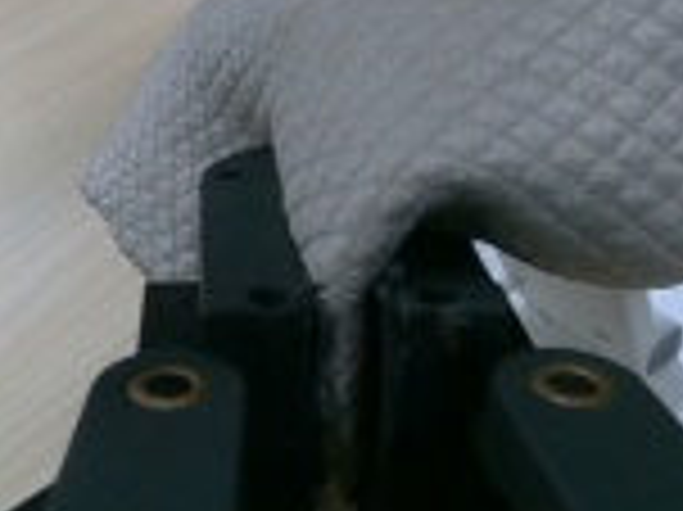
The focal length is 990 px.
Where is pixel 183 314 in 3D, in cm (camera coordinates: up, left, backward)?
(-0.5, 1.5, -8.9)

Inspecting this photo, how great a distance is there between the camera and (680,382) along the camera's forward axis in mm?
257

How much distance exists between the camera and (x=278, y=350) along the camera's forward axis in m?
0.079

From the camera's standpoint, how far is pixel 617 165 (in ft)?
0.286

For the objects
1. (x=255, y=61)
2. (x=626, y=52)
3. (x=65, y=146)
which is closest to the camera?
(x=626, y=52)

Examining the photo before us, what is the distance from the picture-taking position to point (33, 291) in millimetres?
336

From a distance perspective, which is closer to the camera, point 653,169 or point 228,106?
point 653,169

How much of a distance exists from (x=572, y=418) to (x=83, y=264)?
0.290 m

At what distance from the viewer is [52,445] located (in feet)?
0.968

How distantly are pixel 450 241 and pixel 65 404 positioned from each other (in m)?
0.236

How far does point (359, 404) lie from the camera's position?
3.51 inches

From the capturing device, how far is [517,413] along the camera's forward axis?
0.071m

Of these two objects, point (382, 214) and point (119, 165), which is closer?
point (382, 214)

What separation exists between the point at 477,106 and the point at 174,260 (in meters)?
0.051

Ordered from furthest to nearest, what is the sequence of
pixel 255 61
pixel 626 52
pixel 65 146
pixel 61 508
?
1. pixel 65 146
2. pixel 255 61
3. pixel 626 52
4. pixel 61 508

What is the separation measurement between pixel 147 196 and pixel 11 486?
0.194m

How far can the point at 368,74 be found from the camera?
0.094m

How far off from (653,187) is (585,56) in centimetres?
1.3

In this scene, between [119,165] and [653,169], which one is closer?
[653,169]

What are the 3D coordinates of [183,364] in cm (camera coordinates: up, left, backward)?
(-0.8, 1.2, -7.4)

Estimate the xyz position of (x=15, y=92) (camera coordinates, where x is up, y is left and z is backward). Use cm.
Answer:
(7.1, 14.3, -41.3)

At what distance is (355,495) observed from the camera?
3.58 inches

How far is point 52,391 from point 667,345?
181mm
